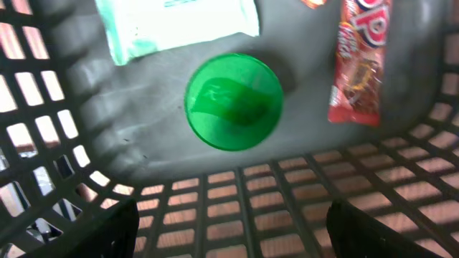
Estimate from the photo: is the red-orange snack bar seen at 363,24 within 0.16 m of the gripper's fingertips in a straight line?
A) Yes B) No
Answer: B) No
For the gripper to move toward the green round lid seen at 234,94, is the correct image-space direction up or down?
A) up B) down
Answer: A) up
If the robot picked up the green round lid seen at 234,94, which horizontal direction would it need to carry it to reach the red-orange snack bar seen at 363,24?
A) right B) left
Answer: A) right
